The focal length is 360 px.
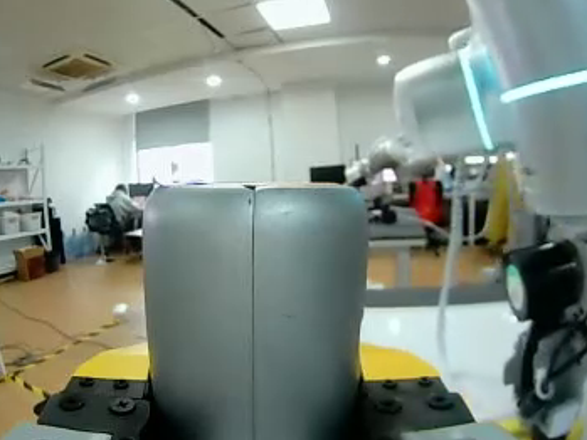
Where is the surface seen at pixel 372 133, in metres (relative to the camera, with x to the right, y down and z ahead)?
(1.149, -1.226, 4.932)

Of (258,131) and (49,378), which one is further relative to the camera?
(258,131)

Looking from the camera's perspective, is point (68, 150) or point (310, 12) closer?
point (310, 12)

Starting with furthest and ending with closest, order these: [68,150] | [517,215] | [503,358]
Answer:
1. [68,150]
2. [517,215]
3. [503,358]

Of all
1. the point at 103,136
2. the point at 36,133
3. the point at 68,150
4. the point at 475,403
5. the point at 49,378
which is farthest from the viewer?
the point at 103,136

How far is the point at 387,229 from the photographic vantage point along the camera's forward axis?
1756 millimetres

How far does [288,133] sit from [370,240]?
3.730 meters

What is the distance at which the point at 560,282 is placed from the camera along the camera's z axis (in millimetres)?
170

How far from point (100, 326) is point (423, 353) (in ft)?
8.502

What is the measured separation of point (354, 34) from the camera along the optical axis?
11.632ft

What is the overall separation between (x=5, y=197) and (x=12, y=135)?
2.941 feet

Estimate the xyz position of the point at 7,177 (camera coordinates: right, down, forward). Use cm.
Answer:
(-385.2, -51.2, 366.4)

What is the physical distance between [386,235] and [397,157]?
0.366 m

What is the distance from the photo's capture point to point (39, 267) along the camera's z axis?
11.957 feet

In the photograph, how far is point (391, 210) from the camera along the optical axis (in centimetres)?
197.5

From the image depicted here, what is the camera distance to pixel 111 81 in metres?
4.131

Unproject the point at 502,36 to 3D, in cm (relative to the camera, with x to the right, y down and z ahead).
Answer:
(12.5, -10.4, 16.2)

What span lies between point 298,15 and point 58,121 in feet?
12.718

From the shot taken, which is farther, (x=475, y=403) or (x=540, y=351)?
(x=475, y=403)

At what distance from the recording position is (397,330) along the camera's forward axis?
0.551 meters

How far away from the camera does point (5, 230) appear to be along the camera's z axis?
133.41 inches

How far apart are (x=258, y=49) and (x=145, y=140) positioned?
8.326 feet

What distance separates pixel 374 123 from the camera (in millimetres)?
4913
